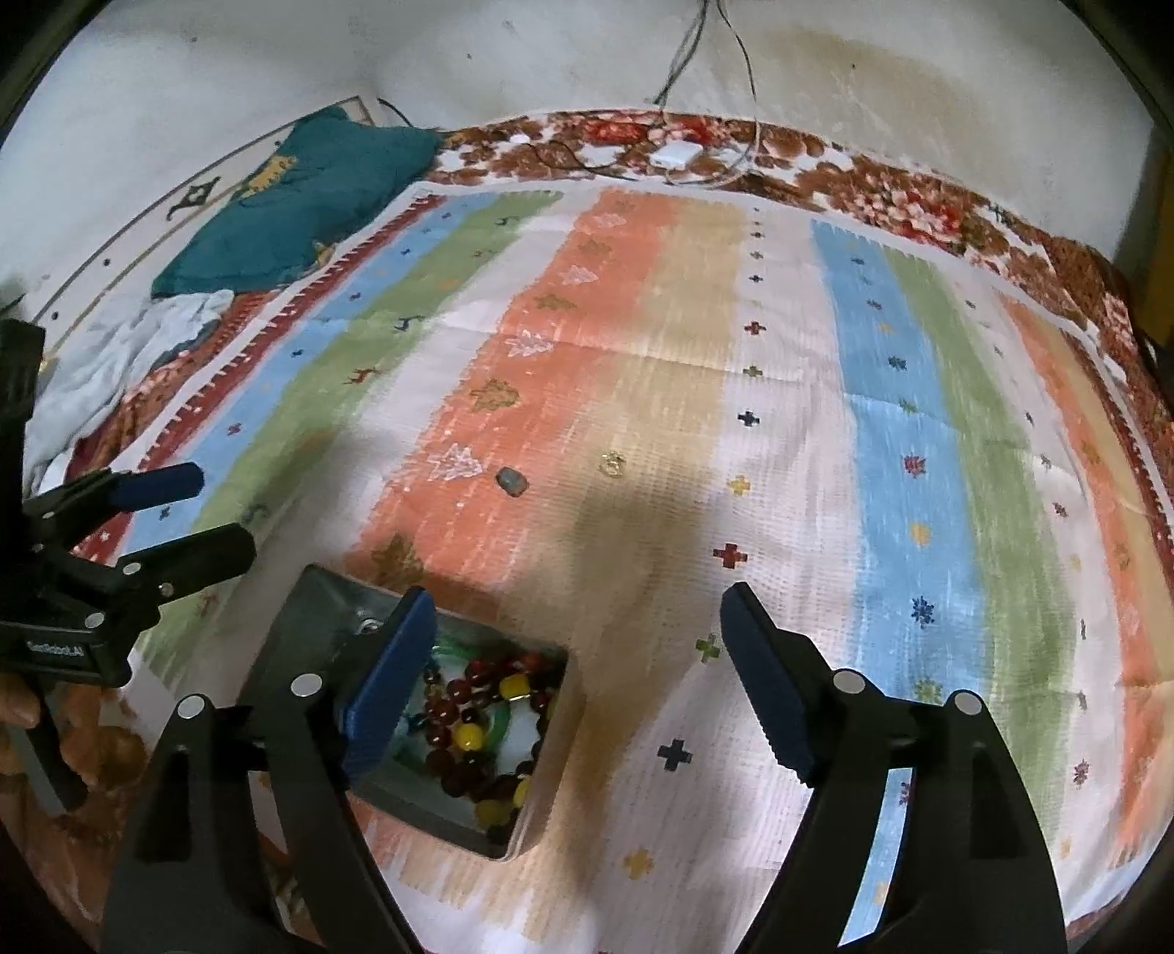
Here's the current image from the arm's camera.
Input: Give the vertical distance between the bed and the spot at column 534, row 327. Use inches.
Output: 0.0 inches
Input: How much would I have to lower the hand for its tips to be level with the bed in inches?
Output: 4.2 inches
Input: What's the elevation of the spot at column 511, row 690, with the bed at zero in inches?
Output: 0.7 inches
